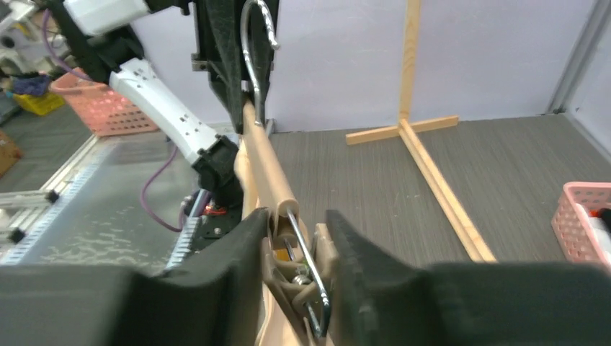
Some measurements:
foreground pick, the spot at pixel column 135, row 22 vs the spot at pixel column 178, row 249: The spot at pixel column 178, row 249
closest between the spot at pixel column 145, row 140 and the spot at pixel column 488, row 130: The spot at pixel column 488, row 130
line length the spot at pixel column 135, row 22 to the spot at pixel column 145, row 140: 0.324 metres
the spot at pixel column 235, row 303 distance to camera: 0.064 metres
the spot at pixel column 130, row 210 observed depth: 0.700 metres
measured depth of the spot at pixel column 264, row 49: 0.254 metres
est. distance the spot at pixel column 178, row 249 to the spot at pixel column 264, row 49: 0.463 metres
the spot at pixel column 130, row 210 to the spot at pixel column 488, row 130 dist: 0.842 metres
